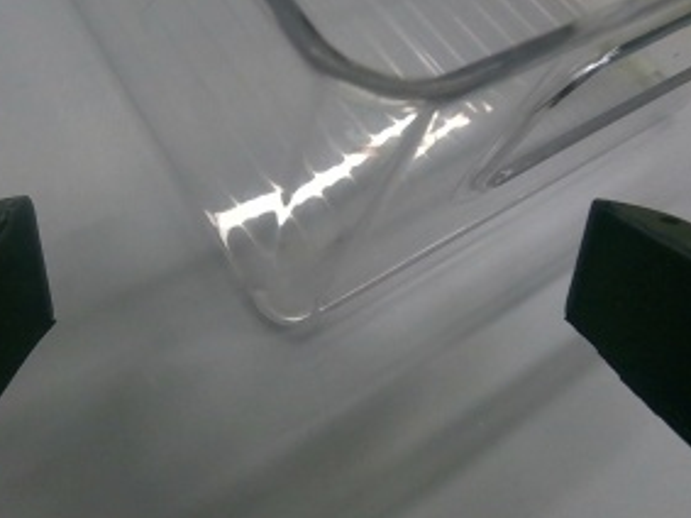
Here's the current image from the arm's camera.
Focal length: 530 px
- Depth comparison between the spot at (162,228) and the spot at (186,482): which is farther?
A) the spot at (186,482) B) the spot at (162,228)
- B)
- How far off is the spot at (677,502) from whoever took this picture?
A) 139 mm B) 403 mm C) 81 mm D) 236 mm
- D)
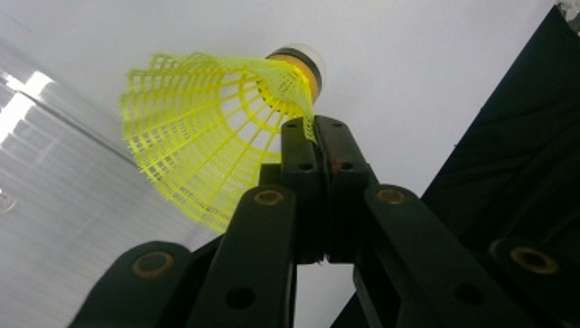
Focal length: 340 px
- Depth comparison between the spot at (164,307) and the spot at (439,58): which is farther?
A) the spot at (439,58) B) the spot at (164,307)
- A)
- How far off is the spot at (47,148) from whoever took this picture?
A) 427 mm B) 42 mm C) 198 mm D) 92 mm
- C)
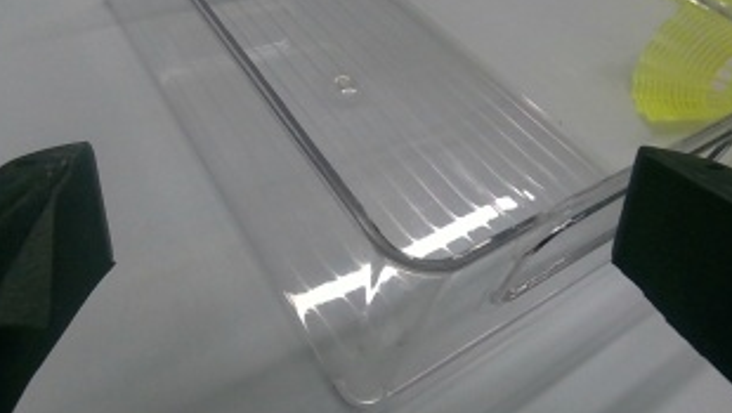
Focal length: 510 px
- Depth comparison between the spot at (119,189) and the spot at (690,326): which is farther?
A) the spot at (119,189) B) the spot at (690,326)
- A)
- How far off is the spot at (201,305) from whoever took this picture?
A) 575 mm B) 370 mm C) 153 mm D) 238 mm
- D)
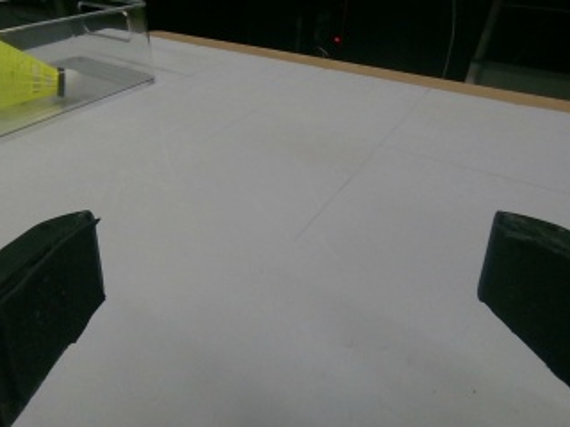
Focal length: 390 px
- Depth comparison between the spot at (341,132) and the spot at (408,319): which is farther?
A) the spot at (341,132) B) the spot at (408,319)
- A)
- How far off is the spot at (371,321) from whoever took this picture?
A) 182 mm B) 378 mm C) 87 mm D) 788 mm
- A)
